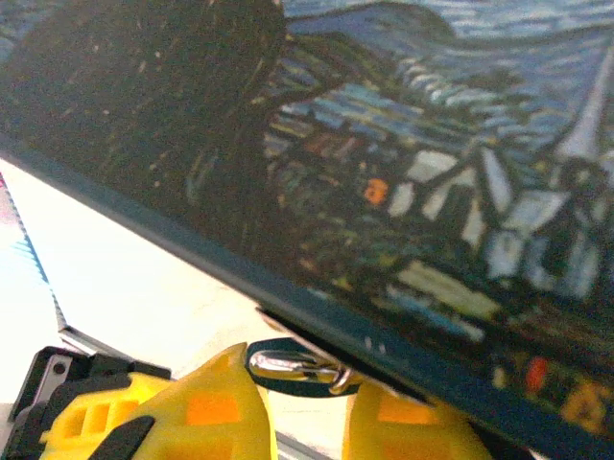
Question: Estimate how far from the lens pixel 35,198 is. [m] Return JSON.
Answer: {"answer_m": 0.487}

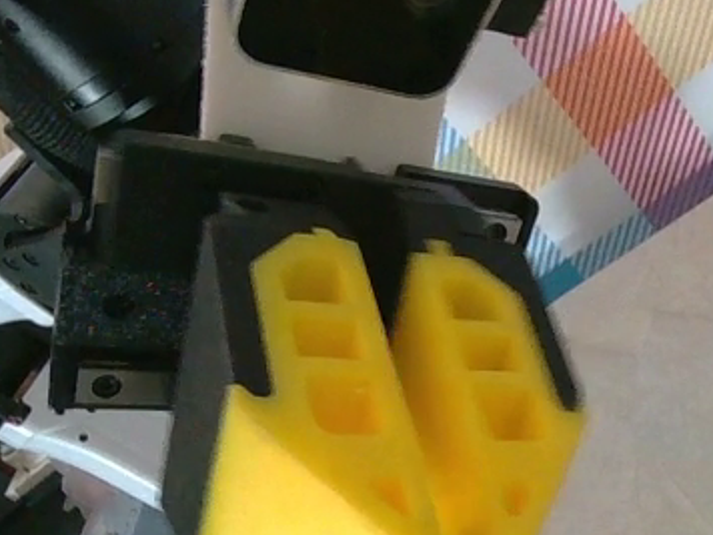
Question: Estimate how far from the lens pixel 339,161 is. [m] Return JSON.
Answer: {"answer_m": 0.170}

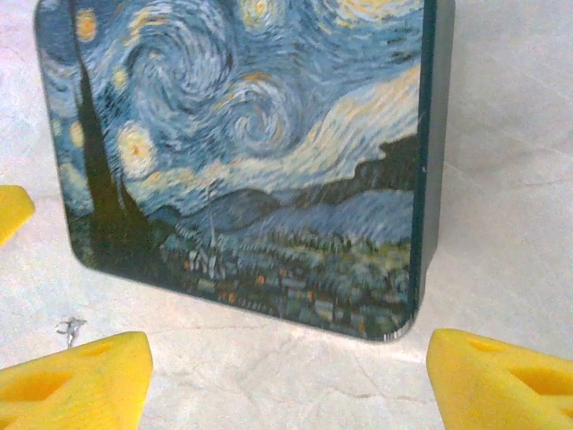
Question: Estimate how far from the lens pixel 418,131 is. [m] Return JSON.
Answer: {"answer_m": 0.090}

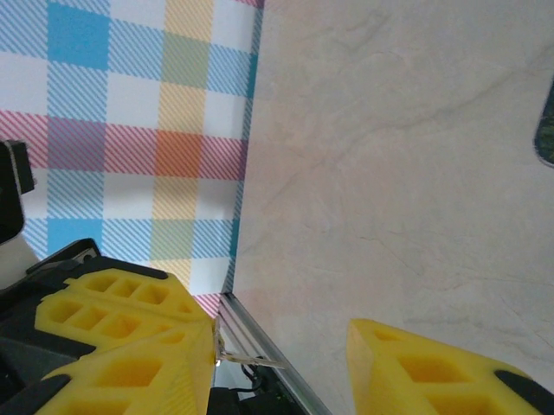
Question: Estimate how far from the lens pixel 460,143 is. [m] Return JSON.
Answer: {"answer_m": 0.281}

